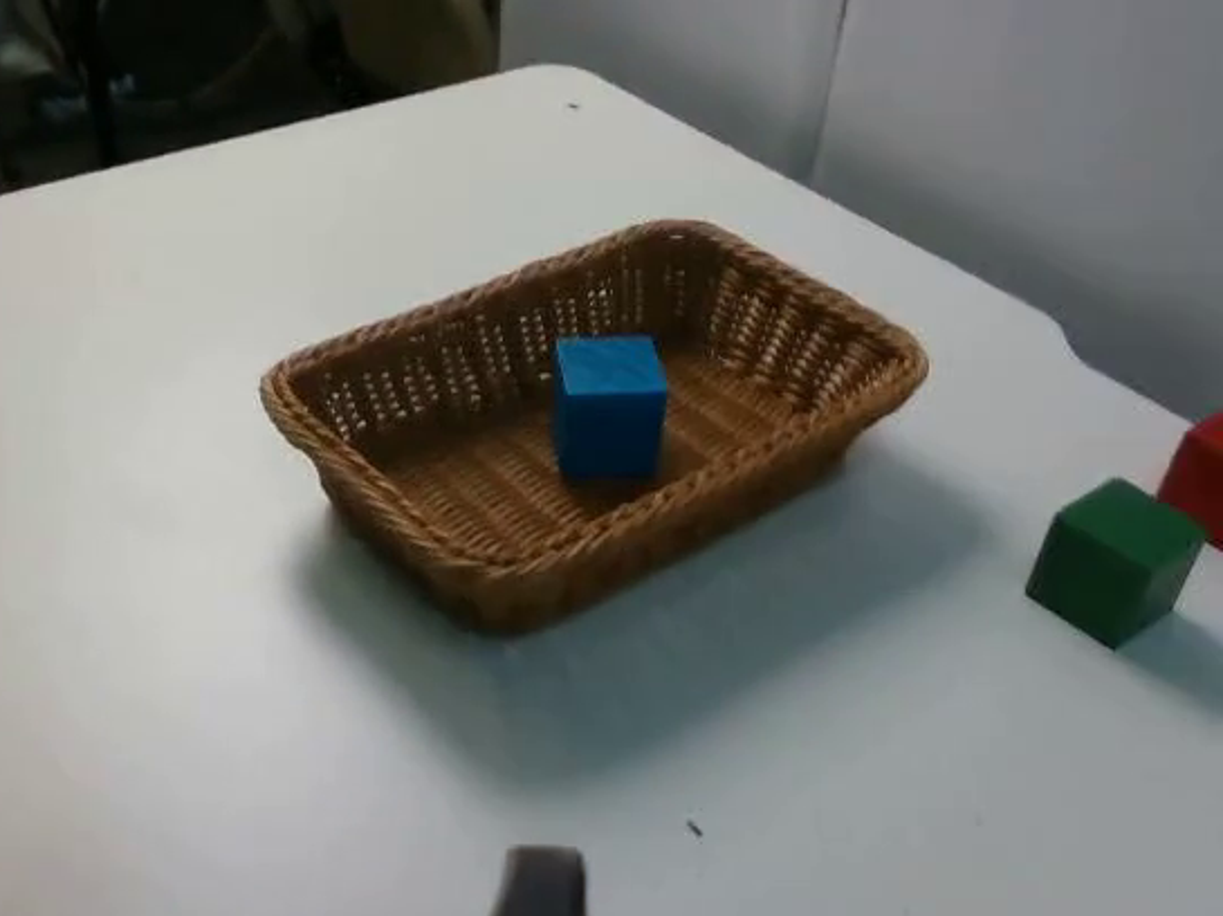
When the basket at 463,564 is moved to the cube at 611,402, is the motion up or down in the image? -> up
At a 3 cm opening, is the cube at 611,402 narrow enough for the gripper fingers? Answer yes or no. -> no
